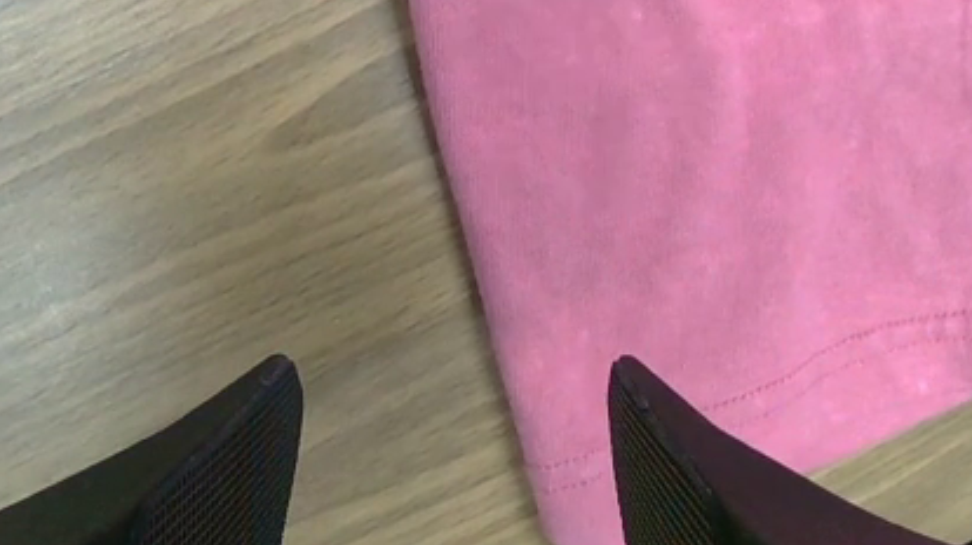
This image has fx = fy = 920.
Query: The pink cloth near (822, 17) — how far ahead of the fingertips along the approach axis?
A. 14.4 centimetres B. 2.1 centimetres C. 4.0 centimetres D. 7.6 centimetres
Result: D
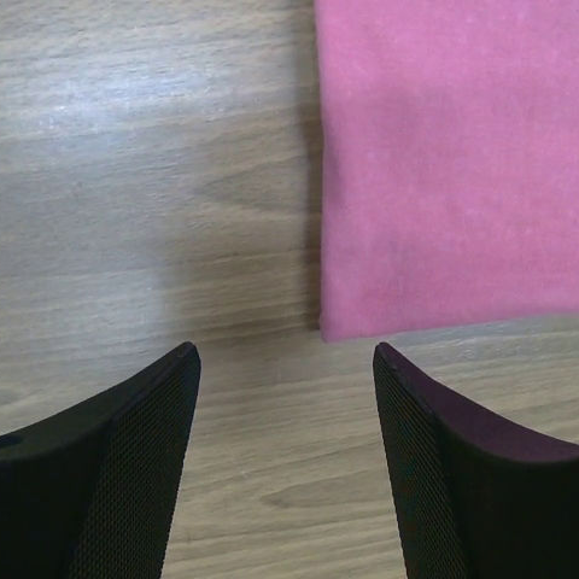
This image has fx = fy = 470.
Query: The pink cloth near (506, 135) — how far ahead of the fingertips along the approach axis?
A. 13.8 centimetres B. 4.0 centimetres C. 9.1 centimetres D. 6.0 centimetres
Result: D
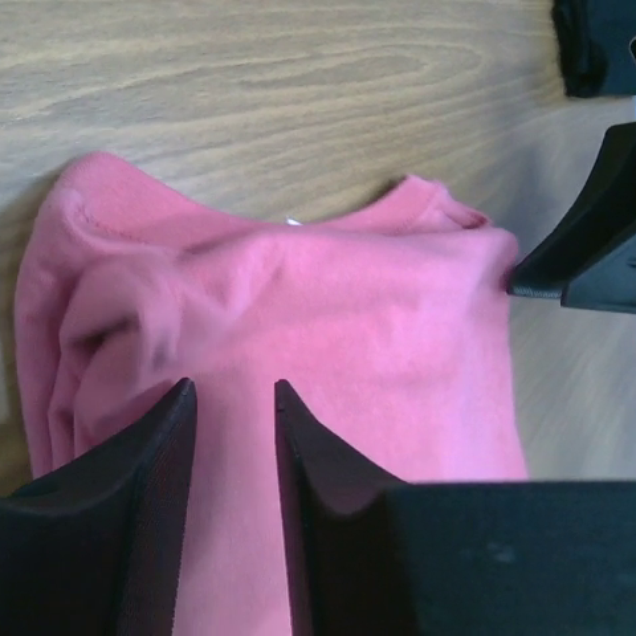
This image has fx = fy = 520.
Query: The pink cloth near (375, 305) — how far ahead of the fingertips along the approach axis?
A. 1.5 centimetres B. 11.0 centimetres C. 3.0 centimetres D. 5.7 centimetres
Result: D
